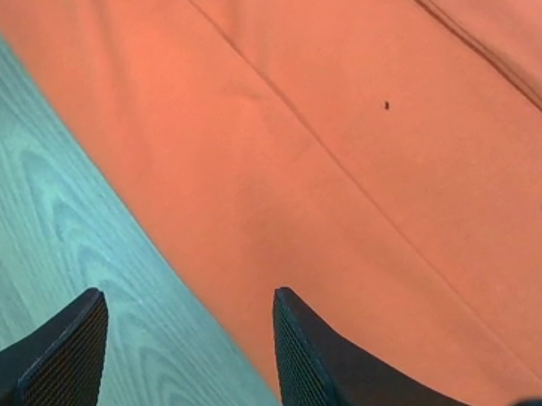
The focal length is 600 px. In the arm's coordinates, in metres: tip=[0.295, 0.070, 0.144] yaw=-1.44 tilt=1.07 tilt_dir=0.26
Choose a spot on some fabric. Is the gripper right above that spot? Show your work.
Fabric: pixel (380, 87)
Spot straight below the gripper: (264, 317)
Offset right in the image ≈ 0.058 m
Offset up in the image ≈ 0.104 m
Image right, in the arm's axes = (cos(yaw), sin(yaw)) = (cos(-1.44), sin(-1.44)) = (0.130, -0.991)
Image up, in the arm's axes = (-sin(yaw), cos(yaw)) = (0.991, 0.130)
Move = offset right × image right + offset up × image up = 0.058 × (0.130, -0.991) + 0.104 × (0.991, 0.130) = (0.111, -0.044) m
Target = tip + move = (0.295, 0.070) + (0.111, -0.044) = (0.406, 0.026) m
Distance to move = √(0.111² + (-0.044)²) = 0.119 m
Lined up (within 0.02 m)? 0.119 ≥ 0.02, so no
